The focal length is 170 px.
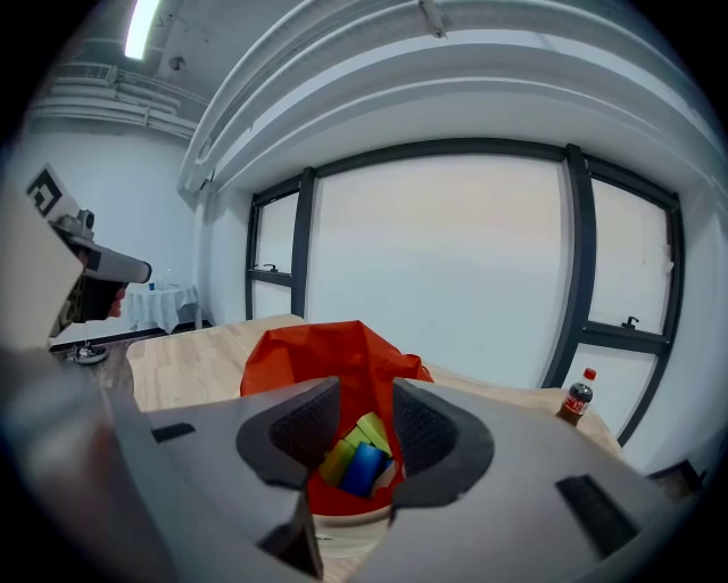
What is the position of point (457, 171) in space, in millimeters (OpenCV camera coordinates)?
(485, -648, 735)

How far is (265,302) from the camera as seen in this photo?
5.300 feet

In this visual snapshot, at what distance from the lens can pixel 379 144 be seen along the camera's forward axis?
82.1 cm

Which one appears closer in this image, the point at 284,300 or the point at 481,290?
the point at 481,290

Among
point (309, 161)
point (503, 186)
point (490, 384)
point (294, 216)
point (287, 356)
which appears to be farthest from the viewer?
point (294, 216)

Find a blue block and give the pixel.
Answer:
(365, 467)

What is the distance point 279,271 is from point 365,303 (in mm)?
938

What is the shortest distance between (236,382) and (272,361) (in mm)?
365

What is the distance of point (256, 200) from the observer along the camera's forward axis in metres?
1.571

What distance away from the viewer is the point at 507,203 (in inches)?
25.25

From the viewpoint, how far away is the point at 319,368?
7.35 inches

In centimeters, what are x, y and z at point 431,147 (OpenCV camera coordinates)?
(35.2, -78.7, 72.8)

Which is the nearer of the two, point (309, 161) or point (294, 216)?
point (309, 161)

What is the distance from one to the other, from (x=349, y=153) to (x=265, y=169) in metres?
0.721

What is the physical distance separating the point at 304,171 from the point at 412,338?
1429mm

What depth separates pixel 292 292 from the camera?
4.234 ft

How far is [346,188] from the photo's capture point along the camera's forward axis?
1076 millimetres

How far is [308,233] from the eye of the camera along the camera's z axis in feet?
4.078
